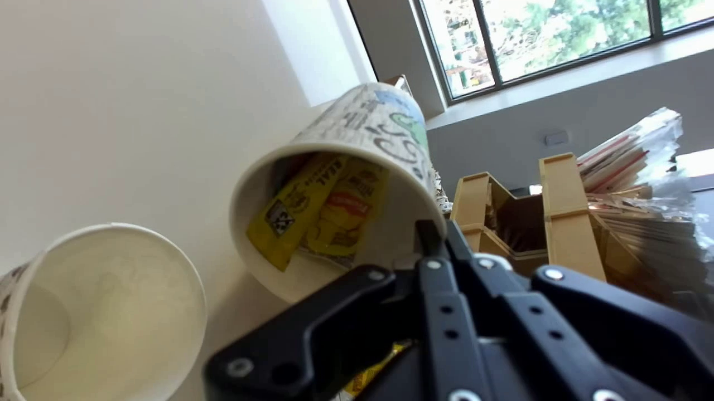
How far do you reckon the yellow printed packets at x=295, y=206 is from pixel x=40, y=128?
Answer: Approx. 20.7 cm.
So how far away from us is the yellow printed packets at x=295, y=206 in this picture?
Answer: Approx. 18.1 cm.
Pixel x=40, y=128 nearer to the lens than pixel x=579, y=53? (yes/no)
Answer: Yes.
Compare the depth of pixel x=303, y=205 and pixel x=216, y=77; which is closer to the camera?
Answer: Pixel x=303, y=205.
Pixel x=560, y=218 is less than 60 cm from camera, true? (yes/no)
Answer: Yes.
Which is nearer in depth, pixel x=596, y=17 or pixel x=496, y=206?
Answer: Pixel x=496, y=206.
